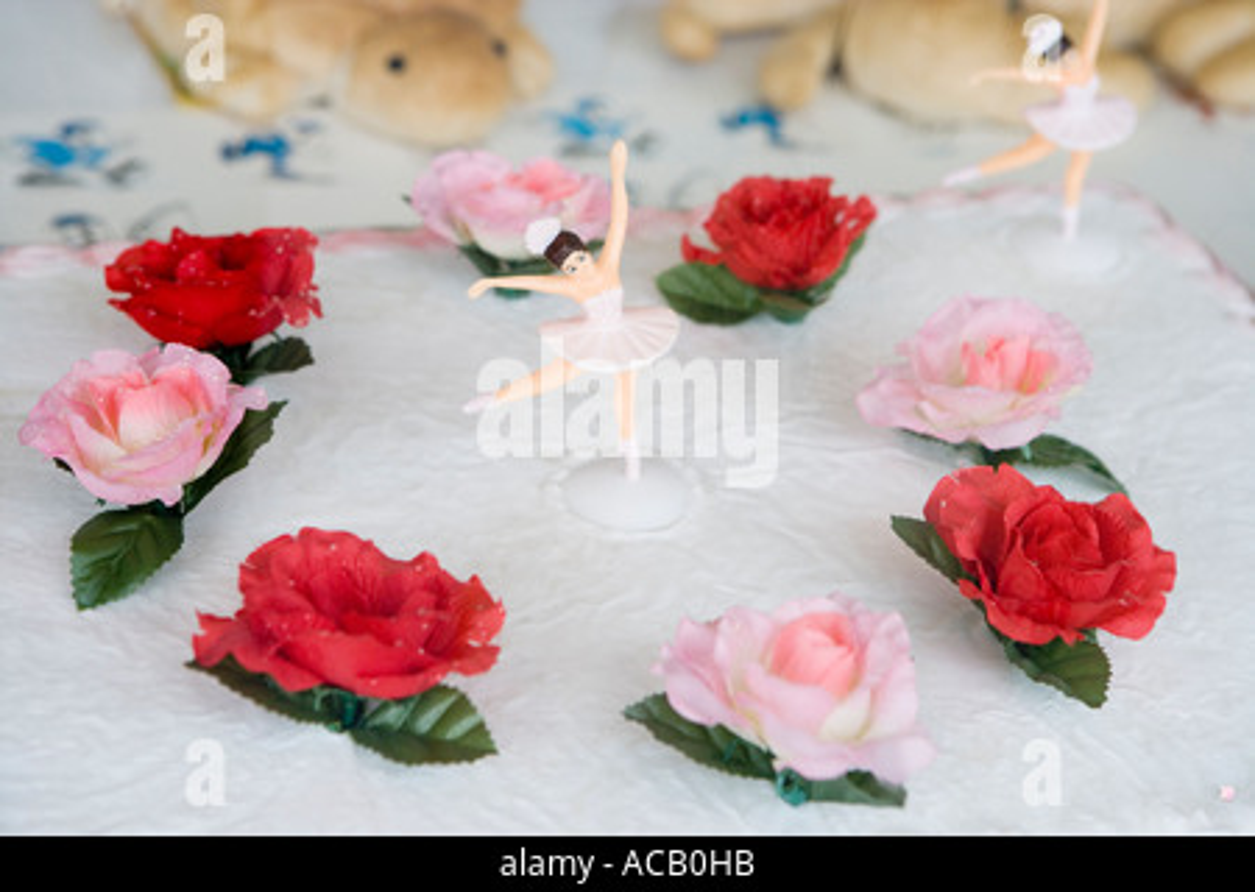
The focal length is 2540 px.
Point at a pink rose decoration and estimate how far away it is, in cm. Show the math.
Location: (804, 687)
Opposite edges: (665, 648), (930, 742)
Size in the image = √((930 - 665)² + (742 - 648)²) = 281 px
Actual size ≈ 6.4 cm
Distance = focal length × actual size / size in the image = 2540 × 6.4 / 281 = 57.9 cm
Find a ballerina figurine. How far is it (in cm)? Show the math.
Location: (595, 321)
Opposite edges: (612, 149), (628, 478)
Size in the image = √((628 - 612)² + (478 - 149)²) = 329 px
Actual size ≈ 8.5 cm
Distance = focal length × actual size / size in the image = 2540 × 8.5 / 329 = 65.6 cm
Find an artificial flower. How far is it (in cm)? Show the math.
Location: (358, 645)
Opposite edges: (202, 617), (486, 670)
Size in the image = √((486 - 202)² + (670 - 617)²) = 289 px
Actual size ≈ 6.9 cm
Distance = focal length × actual size / size in the image = 2540 × 6.9 / 289 = 60.6 cm
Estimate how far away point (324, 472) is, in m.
0.709
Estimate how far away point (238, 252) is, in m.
0.744
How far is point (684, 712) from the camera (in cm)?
59.7
